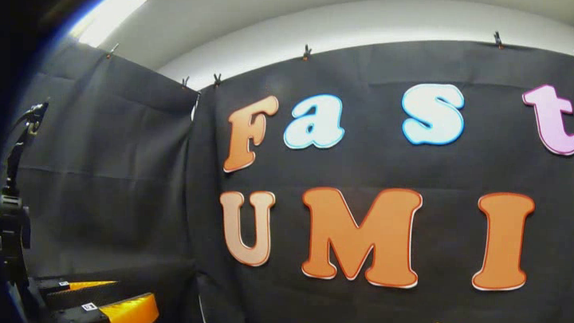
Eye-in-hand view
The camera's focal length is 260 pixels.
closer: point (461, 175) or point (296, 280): point (461, 175)
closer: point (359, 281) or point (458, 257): point (458, 257)
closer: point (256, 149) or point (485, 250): point (485, 250)
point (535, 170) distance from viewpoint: 44.6 centimetres
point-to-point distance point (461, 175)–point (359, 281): 44.6 centimetres
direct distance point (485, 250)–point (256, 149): 84.8 centimetres
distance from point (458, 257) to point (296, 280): 50.3 centimetres
